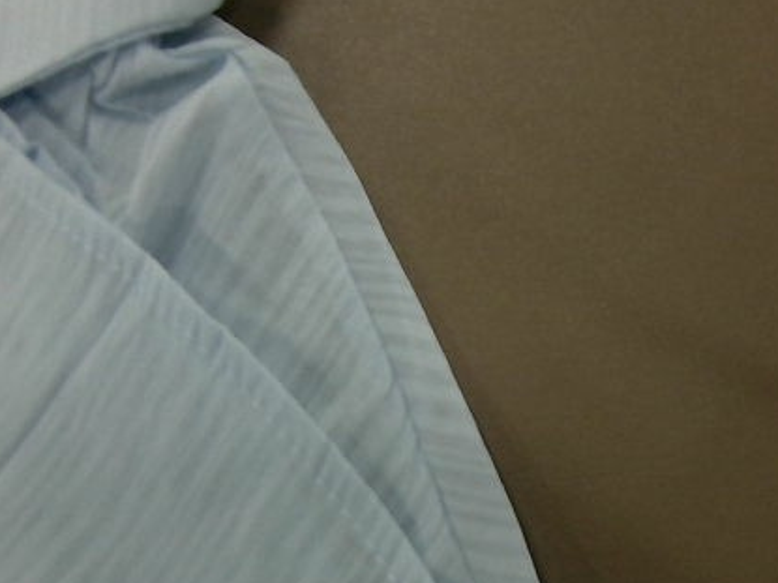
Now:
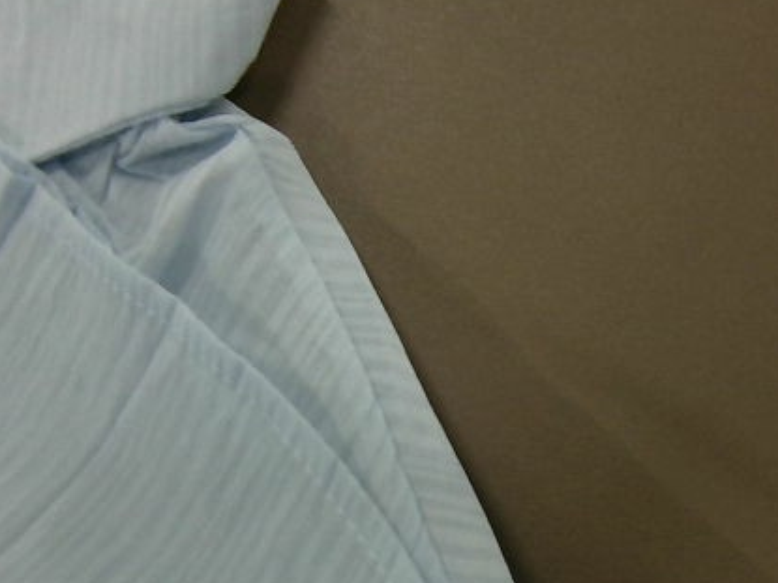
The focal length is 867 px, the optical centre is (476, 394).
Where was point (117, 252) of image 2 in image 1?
[92, 201]
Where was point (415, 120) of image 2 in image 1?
[442, 45]
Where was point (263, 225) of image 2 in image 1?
[265, 173]
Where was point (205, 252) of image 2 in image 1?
[193, 202]
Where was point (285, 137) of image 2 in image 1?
[285, 62]
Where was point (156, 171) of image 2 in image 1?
[139, 107]
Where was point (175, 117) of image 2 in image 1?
[155, 40]
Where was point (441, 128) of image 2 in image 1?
[473, 54]
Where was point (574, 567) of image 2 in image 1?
[633, 580]
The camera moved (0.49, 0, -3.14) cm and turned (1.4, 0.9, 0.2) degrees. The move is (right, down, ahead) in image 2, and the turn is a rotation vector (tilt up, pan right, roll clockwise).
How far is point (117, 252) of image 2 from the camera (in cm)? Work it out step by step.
In image 1: (92, 201)
Lens distortion: small
Without the rotation = (92, 201) rotated by (-1.4, -0.9, -0.2) degrees = (77, 223)
Shift in x = 77 - 117 = -40 px
Pixels from centre = 77 - 476 = -399 px
Depth = (focal length × move right - pixels from centre × move ahead) / shift = (867 × 0.49 - (-399) × (-3.14)) / (-40) = (424.83 - 1252.86) / (-40) = -828.03 / (-40) = 20.7 cm
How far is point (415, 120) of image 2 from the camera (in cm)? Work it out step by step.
In image 1: (442, 45)
Lens distortion: small
Without the rotation = (442, 45) rotated by (-1.4, -0.9, -0.2) degrees = (428, 69)
Shift in y = 69 - 120 = -51 px
Pixels from centre = 69 - 394 = -325 px
Depth = (focal length × move down - pixels from centre × move ahead) / shift = (867 × 0 - (-325) × (-3.14)) / (-51) = (0 - 1020.5) / (-51) = -1020.5 / (-51) = 20.0 cm
